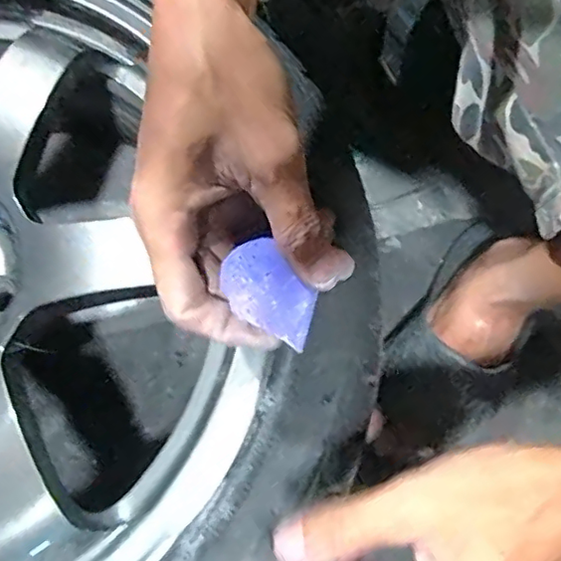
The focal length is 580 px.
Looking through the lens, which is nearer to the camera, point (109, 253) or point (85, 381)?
point (109, 253)

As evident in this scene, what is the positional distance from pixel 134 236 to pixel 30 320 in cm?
8.3

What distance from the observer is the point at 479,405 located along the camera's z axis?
489mm

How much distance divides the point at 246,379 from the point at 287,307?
8.4 centimetres

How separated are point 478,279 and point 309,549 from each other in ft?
0.95

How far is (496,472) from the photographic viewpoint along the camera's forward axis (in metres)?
0.23

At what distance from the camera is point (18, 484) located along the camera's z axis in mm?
325

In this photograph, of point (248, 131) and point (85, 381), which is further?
point (85, 381)

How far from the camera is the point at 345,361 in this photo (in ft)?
1.13

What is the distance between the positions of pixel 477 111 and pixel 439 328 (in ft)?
0.60

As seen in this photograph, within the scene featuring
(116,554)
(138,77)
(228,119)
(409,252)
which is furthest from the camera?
(409,252)

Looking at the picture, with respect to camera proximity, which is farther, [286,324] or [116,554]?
[116,554]

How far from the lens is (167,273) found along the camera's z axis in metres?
0.25

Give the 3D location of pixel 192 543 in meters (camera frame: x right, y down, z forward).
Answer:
(-0.049, 0.145, 0.317)

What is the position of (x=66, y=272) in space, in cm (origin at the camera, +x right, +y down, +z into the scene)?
(-13.0, -0.5, 35.0)

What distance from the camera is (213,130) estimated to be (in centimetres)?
22.6

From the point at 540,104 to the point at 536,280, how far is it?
146mm

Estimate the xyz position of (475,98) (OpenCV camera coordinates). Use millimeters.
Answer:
(123, -114, 370)

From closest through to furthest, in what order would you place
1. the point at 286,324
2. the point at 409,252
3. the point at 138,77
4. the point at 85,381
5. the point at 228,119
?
the point at 228,119
the point at 286,324
the point at 138,77
the point at 85,381
the point at 409,252

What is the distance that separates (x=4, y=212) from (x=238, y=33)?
225 mm

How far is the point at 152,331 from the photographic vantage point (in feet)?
1.74

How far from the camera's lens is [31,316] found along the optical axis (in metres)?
0.35
